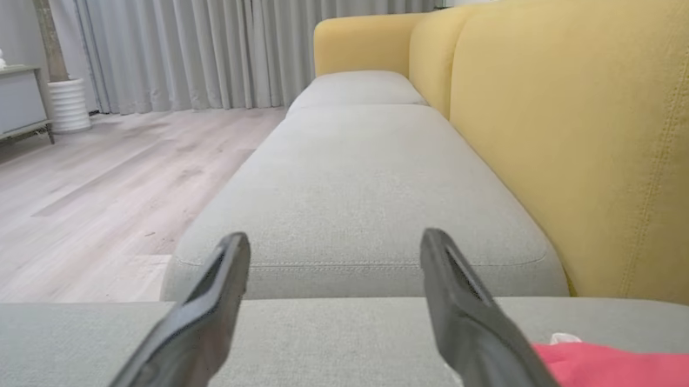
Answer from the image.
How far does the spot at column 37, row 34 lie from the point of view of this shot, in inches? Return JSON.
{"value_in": 117.1}
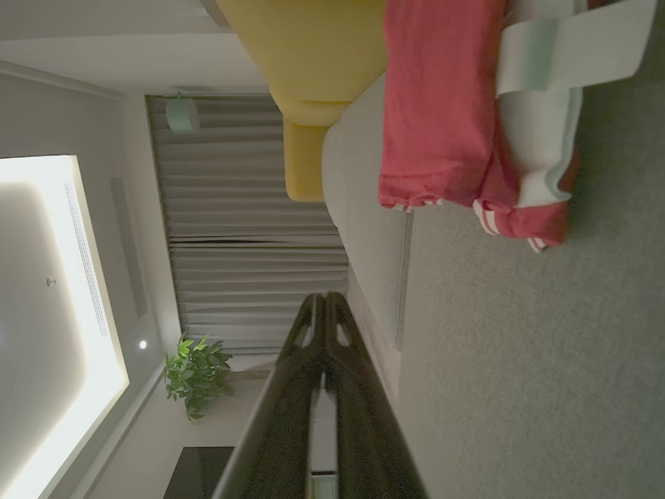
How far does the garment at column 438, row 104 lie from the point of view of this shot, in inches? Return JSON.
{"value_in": 7.1}
